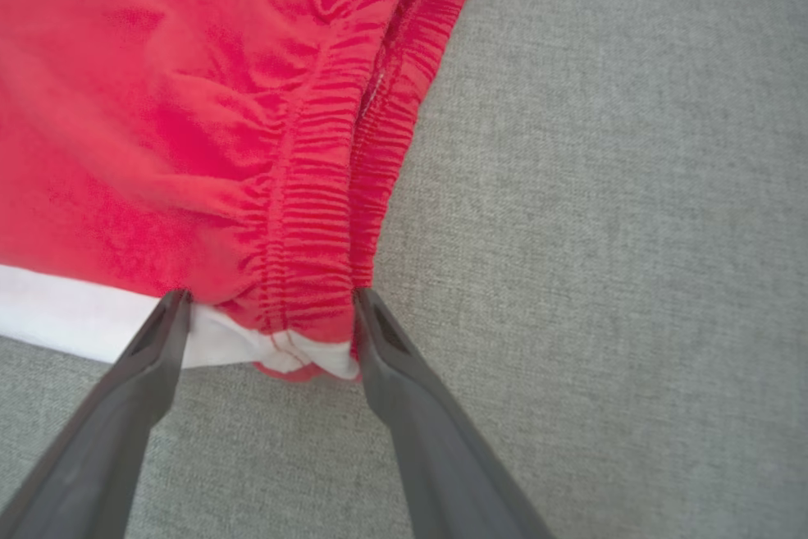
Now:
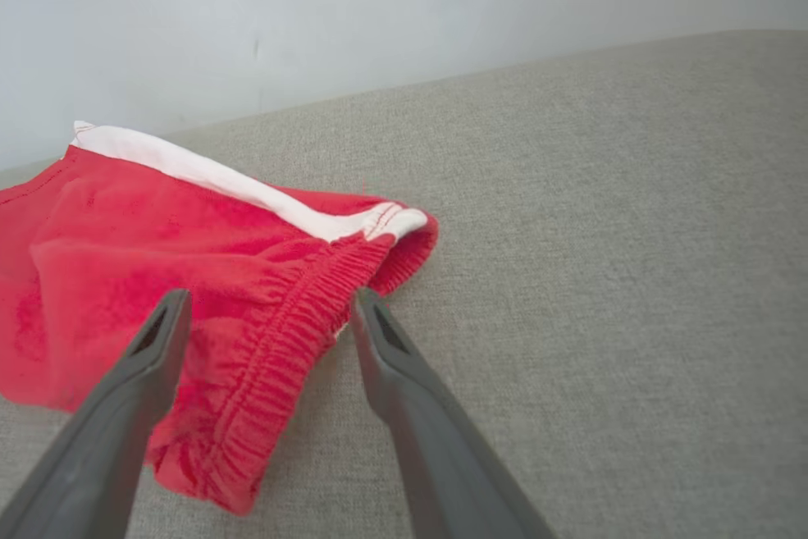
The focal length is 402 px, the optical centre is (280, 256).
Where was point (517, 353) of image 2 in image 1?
out of view
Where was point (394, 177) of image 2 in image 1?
out of view
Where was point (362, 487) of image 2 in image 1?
[550, 53]
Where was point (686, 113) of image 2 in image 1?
out of view
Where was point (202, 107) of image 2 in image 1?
out of view
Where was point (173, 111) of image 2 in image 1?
out of view
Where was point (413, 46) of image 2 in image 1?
out of view
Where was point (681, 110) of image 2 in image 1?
out of view
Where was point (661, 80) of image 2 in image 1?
out of view
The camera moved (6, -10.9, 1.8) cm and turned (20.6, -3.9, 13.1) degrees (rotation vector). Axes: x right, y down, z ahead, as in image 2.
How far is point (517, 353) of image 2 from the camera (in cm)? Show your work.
Same point in image 1: out of view, so can't triangulate
Depth by eye ≈ 13.5 cm
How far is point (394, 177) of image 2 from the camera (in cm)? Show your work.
Same point in image 1: out of view, so can't triangulate
Depth by eye ≈ 20.7 cm
